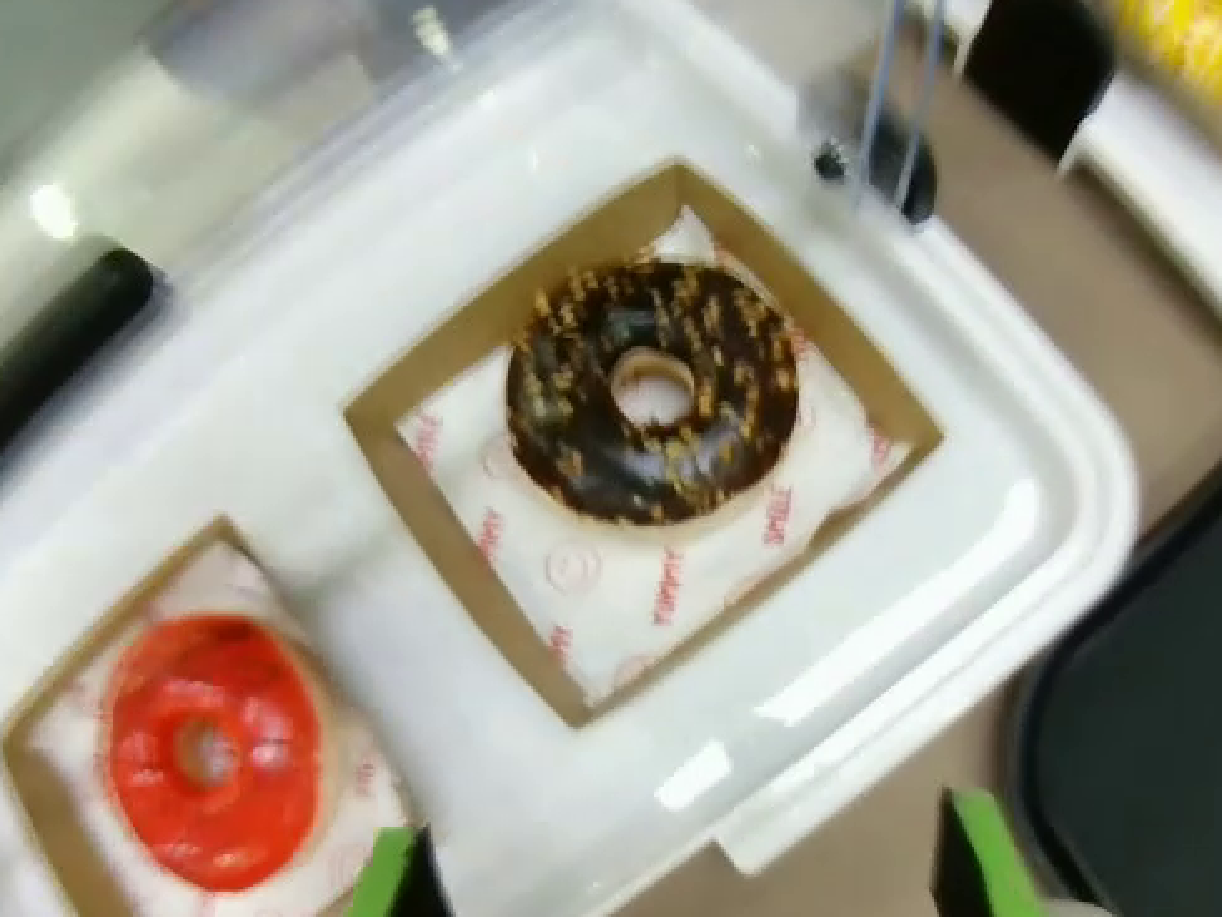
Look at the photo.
If the robot collected items in top-down order as shown in the photo, which of the chocolate-glazed donut @ x=694, y=321 or the red-glazed donut @ x=216, y=752 would be collected earlier?
a) the red-glazed donut
b) the chocolate-glazed donut
b)
Told to pick the object farther left in the photo, which should the robot choose: the red-glazed donut @ x=216, y=752 or the chocolate-glazed donut @ x=694, y=321?
a) the chocolate-glazed donut
b) the red-glazed donut
b)
Scrolling through this picture from its lower end, which of the chocolate-glazed donut @ x=694, y=321 or the red-glazed donut @ x=216, y=752 do you come across first?
a) the red-glazed donut
b) the chocolate-glazed donut
a)
If a detector's box for the red-glazed donut @ x=216, y=752 landed squarely on the chocolate-glazed donut @ x=694, y=321, is the box displaced to the left or right of where it belongs?
a) right
b) left
a)
